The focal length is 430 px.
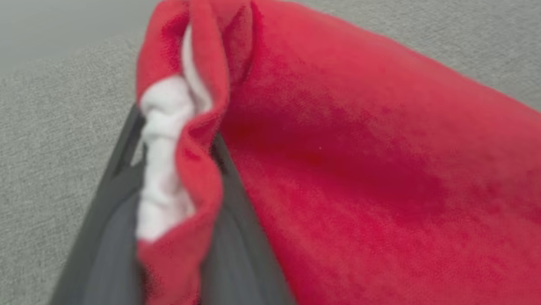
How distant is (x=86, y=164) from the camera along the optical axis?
0.693 feet

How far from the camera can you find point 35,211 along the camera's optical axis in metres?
0.193

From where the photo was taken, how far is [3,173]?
206 millimetres

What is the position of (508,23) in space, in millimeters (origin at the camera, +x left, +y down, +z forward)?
(-148, -82, 293)

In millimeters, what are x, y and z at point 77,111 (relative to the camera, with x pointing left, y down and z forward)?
(112, -23, 237)

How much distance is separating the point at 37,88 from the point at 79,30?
1.021ft

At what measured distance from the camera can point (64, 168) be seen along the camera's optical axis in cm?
20.9

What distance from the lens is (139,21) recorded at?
551 mm

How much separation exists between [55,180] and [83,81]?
7.9cm

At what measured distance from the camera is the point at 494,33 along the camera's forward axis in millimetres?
285

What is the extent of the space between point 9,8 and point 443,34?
0.462 meters

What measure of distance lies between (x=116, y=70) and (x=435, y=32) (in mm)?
203

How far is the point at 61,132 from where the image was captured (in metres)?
0.225

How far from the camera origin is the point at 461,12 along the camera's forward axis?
0.987 feet

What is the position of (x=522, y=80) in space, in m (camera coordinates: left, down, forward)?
(-0.135, -0.040, 0.258)

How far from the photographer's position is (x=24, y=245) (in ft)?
0.596
